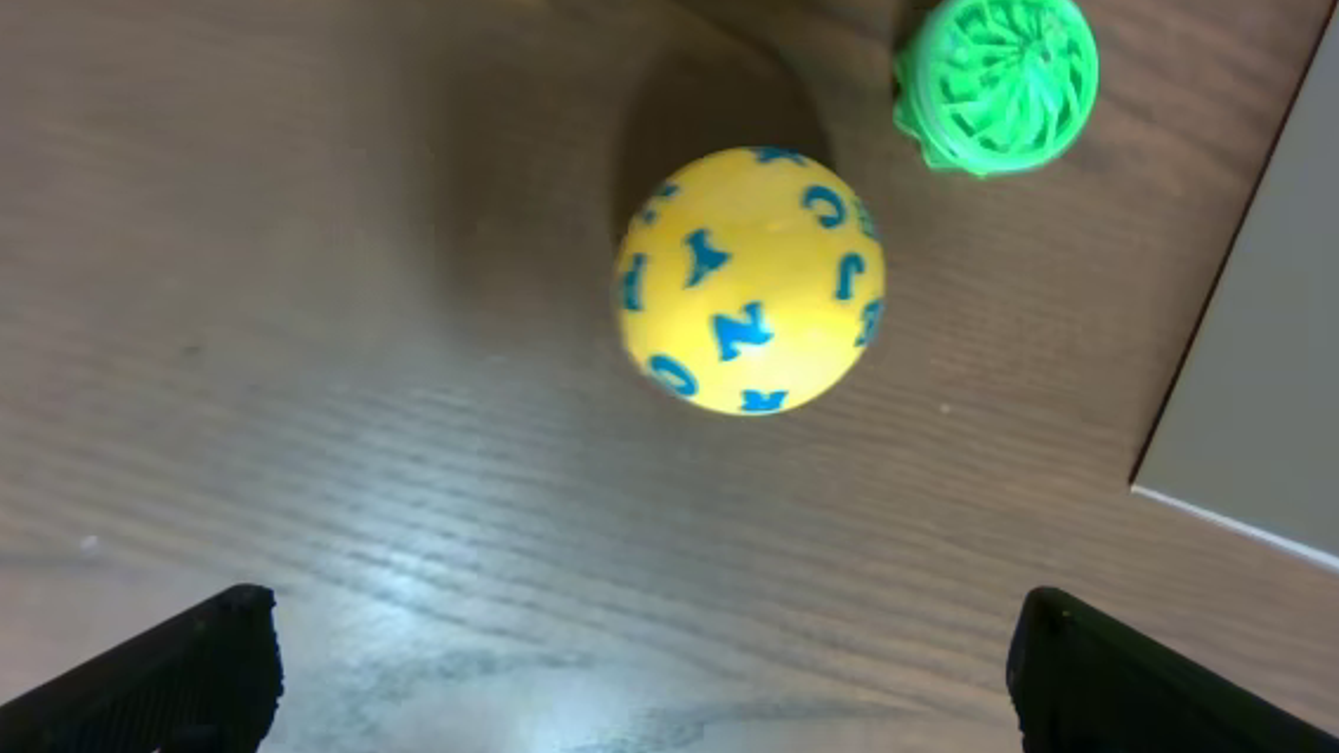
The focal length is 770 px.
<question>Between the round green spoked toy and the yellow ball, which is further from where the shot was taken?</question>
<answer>The round green spoked toy</answer>
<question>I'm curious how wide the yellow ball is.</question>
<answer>6 cm</answer>
